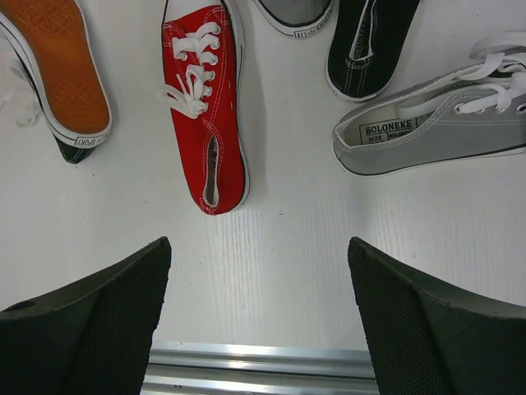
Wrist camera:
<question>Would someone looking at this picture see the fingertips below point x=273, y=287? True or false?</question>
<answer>false</answer>
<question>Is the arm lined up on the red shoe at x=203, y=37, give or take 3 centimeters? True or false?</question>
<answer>false</answer>
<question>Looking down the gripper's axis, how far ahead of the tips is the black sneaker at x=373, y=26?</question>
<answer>approximately 19.0 centimeters</answer>
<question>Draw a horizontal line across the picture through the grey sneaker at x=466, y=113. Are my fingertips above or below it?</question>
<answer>below</answer>
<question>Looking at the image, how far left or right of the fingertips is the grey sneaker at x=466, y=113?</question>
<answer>15.4 centimeters right</answer>
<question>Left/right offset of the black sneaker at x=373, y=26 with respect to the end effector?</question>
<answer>9.3 centimeters right</answer>
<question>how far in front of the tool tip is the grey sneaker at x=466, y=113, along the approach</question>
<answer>approximately 11.9 centimeters</answer>
